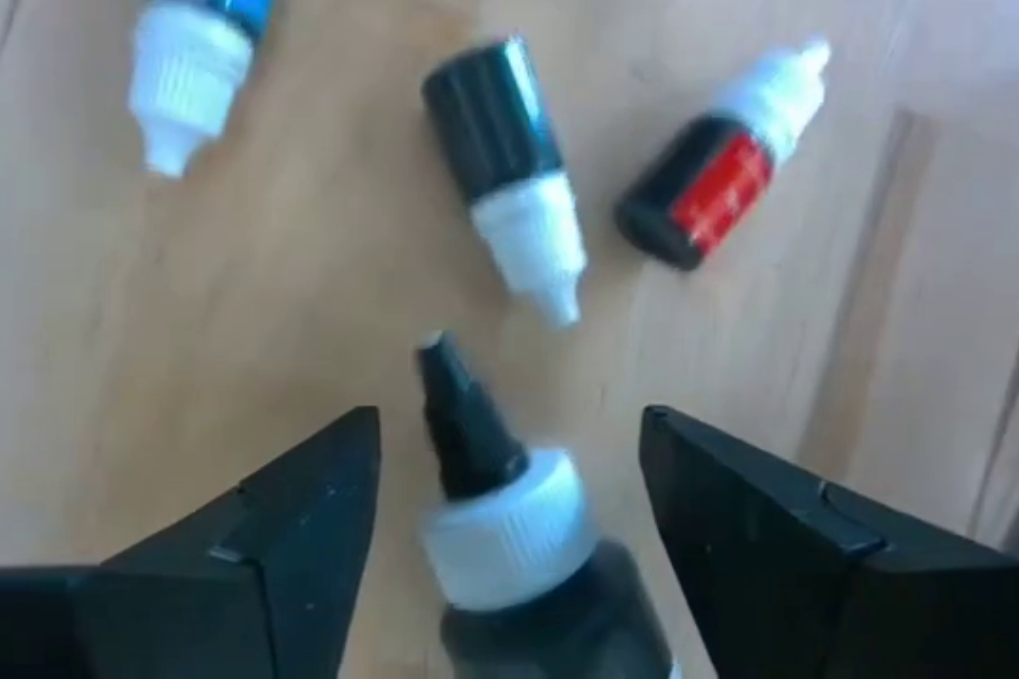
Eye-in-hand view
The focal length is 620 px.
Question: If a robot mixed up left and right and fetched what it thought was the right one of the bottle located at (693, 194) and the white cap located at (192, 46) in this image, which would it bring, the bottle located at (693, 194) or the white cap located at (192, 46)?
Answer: the white cap

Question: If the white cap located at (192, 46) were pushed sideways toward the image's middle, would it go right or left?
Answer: right

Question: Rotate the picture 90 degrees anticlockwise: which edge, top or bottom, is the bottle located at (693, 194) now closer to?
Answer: top

